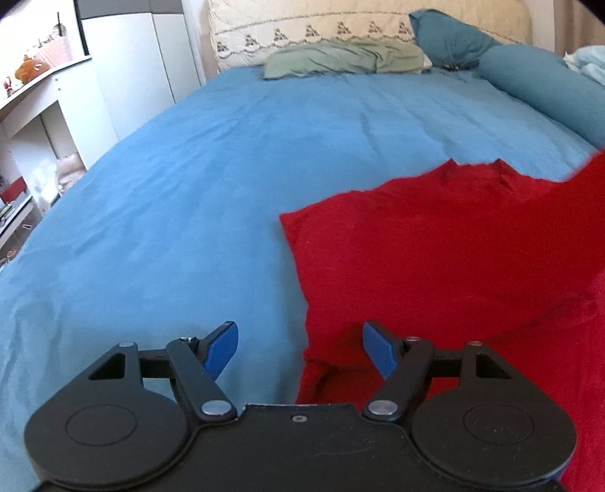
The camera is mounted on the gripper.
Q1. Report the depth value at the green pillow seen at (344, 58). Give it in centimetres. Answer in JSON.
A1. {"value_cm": 81}

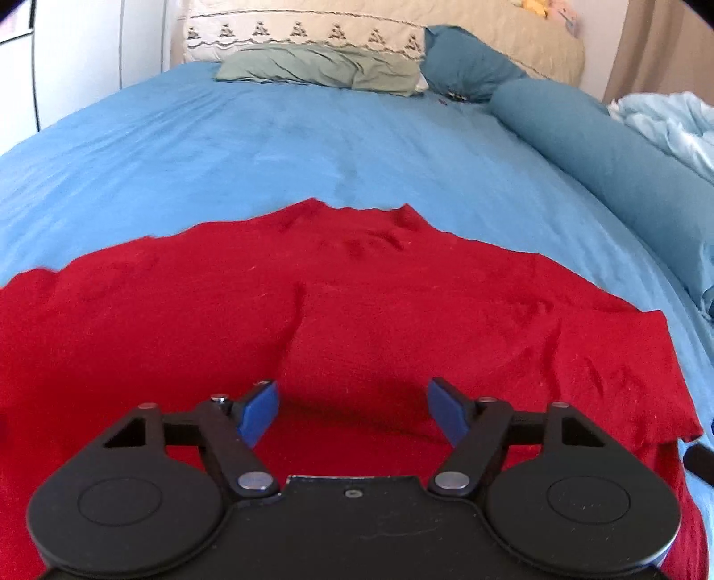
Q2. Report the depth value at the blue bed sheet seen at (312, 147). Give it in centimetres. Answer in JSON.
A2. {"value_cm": 39}

